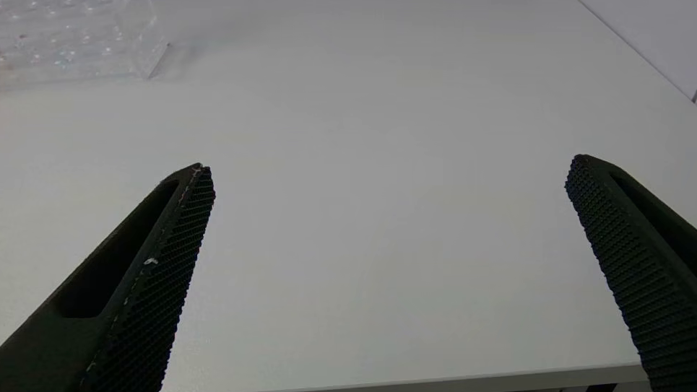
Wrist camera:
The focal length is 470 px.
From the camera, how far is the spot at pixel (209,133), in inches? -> It's roughly 16.4 inches from the lens.
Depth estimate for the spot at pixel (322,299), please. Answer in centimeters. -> Estimated at 28.5 centimeters.
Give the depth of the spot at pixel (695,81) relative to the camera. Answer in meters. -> The depth is 0.387 meters.
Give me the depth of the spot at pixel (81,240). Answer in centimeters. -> 33.5 centimeters, roughly.
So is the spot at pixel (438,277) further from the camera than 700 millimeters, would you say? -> no
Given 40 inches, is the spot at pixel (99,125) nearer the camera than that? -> yes
